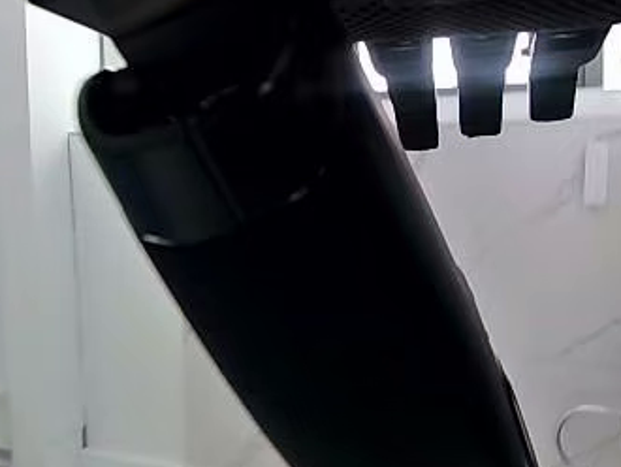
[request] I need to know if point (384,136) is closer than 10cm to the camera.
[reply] Yes
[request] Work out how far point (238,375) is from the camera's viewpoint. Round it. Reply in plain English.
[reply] Point (238,375) lies at roughly 8cm from the camera.
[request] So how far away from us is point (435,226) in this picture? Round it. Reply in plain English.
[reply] Looking through the camera, point (435,226) is about 8cm away.
